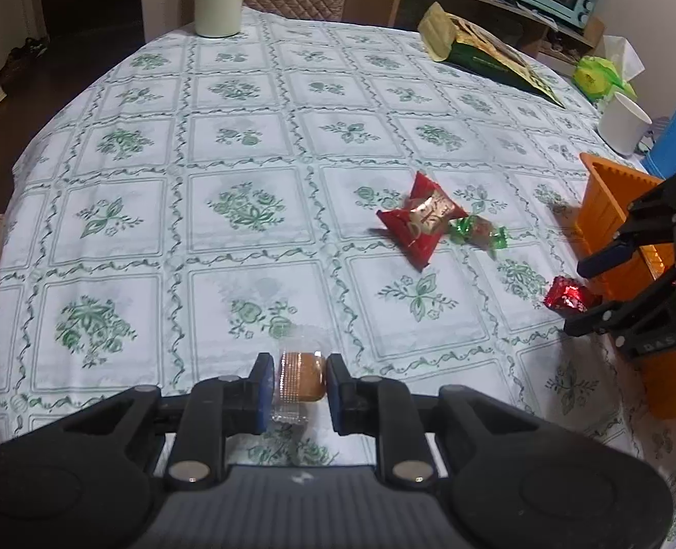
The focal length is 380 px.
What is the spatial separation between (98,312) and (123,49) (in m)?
2.401

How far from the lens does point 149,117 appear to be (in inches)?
11.89

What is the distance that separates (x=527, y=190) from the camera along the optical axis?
0.341 m

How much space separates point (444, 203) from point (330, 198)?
0.274 feet

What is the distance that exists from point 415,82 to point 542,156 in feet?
0.594

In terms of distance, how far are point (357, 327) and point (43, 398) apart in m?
0.188

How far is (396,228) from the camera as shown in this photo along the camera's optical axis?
25.8 centimetres

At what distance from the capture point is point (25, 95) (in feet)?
4.695

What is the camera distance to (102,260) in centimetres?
21.2

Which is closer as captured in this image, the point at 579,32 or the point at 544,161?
the point at 544,161

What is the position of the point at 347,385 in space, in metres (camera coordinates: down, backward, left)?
(0.033, -0.109, -0.003)

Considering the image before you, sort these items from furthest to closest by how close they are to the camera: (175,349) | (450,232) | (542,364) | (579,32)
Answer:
(579,32), (450,232), (542,364), (175,349)

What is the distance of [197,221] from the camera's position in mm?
245

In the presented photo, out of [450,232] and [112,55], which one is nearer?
[450,232]

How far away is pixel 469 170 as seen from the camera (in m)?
0.338

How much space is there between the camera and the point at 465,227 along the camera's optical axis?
277 mm

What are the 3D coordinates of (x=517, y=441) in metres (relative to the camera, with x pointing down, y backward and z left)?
(0.034, -0.066, -0.037)

